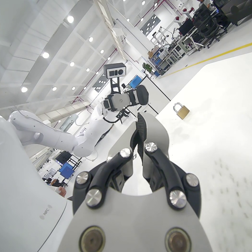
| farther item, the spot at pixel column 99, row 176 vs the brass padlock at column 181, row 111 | The brass padlock at column 181, row 111. |
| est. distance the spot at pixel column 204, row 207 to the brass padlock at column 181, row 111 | 0.32 metres. |
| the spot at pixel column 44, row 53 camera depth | 3.04 metres. |
